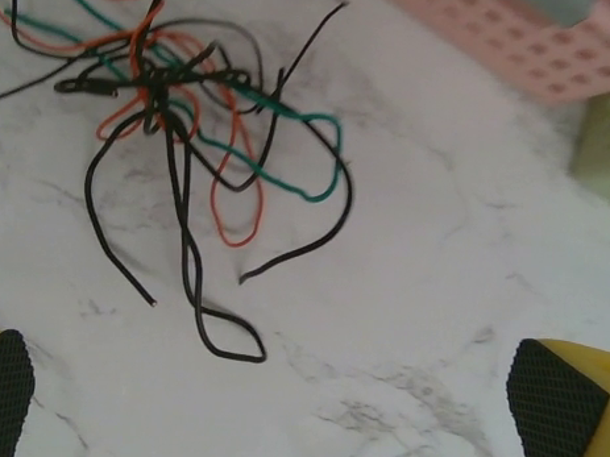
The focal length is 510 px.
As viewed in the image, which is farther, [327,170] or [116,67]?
[327,170]

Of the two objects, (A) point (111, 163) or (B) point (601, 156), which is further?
(B) point (601, 156)

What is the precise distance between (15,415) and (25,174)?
14.9 centimetres

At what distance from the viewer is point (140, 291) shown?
0.219 metres

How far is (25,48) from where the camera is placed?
210 mm

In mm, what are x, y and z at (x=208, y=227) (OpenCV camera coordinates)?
(-44, -1, 235)

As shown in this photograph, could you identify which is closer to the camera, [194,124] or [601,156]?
[194,124]

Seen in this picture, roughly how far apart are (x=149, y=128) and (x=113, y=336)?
92mm

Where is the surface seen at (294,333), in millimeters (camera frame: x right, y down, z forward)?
(-5, 50, 246)

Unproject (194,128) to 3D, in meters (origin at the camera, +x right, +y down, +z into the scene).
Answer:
(-0.051, -0.046, 0.232)

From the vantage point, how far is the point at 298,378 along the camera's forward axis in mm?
245

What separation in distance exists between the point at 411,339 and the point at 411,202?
70mm

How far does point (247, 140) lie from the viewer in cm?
24.4

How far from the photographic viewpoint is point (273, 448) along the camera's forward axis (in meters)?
0.239

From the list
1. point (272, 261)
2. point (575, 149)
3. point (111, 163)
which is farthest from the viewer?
point (575, 149)

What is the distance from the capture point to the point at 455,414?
0.274m

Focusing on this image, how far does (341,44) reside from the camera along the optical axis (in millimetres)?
266

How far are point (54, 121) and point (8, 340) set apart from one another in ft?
0.511

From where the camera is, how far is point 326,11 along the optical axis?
26.3cm

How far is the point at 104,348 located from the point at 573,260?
260mm

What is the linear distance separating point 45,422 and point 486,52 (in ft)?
0.912

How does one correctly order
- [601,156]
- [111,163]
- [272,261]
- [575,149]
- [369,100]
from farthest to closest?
[575,149]
[601,156]
[369,100]
[272,261]
[111,163]

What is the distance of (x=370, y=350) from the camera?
0.851ft
